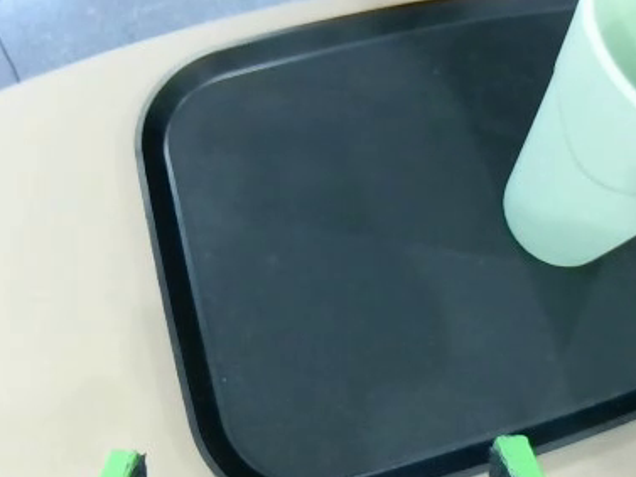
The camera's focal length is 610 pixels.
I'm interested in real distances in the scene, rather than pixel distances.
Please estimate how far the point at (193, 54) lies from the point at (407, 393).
22.5 cm
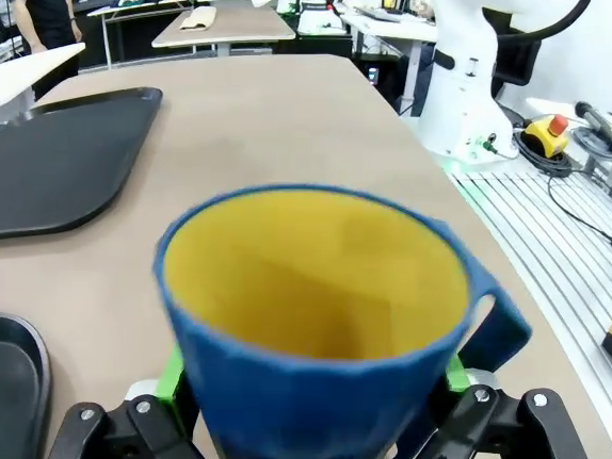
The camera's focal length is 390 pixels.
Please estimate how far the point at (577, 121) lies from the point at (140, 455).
106.2 cm
